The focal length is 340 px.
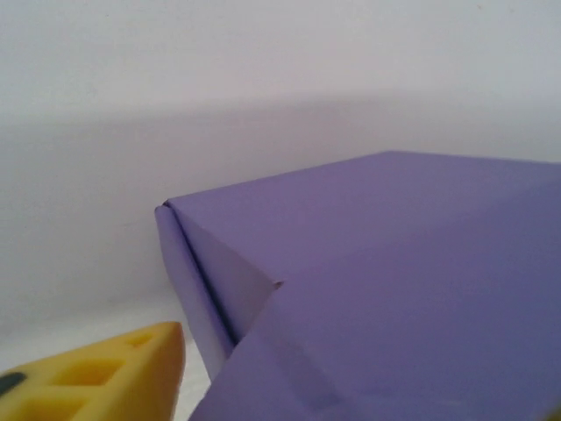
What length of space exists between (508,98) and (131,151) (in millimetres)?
331

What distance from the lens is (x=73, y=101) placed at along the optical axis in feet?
0.560

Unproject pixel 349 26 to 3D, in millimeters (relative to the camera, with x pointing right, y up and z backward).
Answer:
(54, 138, -256)

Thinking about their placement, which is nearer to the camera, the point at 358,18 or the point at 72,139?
the point at 72,139

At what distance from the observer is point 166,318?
165 mm

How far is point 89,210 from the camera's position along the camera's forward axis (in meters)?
0.163

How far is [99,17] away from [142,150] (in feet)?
0.259

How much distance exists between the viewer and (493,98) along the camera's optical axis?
30.7 centimetres

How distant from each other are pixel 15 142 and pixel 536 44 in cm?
46.2

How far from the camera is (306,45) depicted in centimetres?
23.6

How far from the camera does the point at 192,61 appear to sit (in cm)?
20.1

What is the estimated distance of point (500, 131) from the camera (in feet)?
0.986

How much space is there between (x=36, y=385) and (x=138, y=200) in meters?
0.120

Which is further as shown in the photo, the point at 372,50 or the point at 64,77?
the point at 372,50

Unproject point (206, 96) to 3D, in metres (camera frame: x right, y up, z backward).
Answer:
(-0.041, 0.066, -0.199)

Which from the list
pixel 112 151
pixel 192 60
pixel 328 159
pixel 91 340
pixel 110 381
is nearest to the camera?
pixel 110 381

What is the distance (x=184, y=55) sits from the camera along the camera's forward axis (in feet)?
0.654
